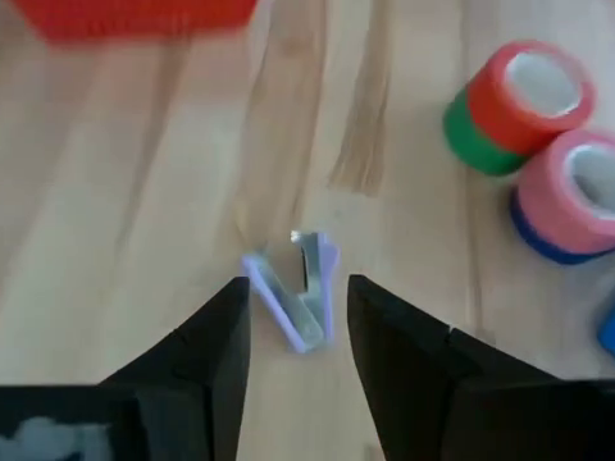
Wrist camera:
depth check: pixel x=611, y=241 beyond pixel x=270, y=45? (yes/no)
No
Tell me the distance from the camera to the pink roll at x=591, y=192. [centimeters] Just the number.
22.1
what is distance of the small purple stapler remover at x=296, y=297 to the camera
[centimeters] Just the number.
19.9
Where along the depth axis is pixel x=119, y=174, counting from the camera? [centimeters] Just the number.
21.4
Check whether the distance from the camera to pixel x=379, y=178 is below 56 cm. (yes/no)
Yes
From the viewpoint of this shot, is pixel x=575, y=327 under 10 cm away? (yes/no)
No
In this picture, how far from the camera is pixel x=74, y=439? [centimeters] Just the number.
3.3
